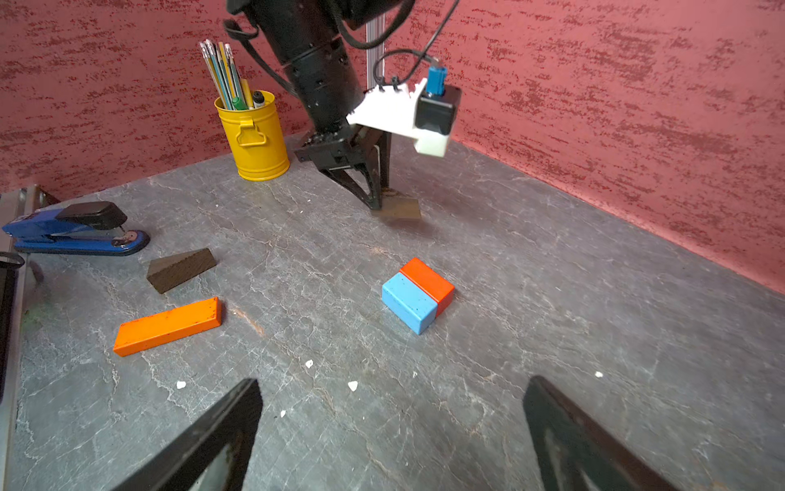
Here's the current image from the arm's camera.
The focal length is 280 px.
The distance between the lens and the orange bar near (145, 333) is 10.7 inches.
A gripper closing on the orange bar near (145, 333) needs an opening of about 1.2 inches.
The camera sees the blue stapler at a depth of 13.7 inches.
